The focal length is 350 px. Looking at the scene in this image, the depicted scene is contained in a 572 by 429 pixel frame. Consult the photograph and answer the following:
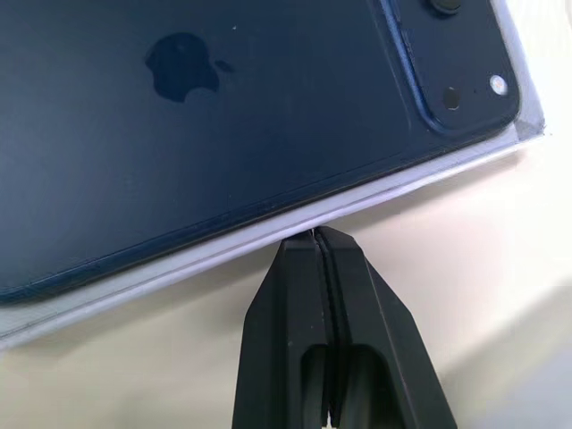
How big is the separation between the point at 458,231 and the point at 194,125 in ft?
0.348

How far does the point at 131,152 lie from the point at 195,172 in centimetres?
1.5

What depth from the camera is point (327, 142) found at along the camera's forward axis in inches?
3.60

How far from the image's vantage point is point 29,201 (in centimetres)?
7.5

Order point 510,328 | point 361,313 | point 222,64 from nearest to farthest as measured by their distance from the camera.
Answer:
point 361,313 → point 222,64 → point 510,328

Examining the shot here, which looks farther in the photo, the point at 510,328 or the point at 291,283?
the point at 510,328

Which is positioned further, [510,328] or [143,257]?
[510,328]

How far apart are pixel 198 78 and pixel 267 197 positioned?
33 mm

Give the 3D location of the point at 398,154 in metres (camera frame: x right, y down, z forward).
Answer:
(0.033, -0.017, 0.098)

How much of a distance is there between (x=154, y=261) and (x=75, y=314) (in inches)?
0.80

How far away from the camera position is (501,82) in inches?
4.44

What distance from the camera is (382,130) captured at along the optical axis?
0.319 feet

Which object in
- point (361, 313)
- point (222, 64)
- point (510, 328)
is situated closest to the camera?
point (361, 313)

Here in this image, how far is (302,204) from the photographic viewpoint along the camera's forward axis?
0.298ft

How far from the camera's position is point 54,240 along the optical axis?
0.075 metres

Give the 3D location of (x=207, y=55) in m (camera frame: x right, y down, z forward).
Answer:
(-0.018, -0.039, 0.086)

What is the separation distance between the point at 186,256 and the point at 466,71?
0.101 meters

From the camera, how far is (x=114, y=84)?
8.0cm

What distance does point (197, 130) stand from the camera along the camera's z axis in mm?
83

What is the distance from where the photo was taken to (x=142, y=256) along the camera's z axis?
0.078m

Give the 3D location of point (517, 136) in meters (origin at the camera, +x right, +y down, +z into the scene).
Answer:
(0.081, -0.027, 0.120)

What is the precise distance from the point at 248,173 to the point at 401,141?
0.148 ft

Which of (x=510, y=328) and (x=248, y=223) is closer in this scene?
(x=248, y=223)
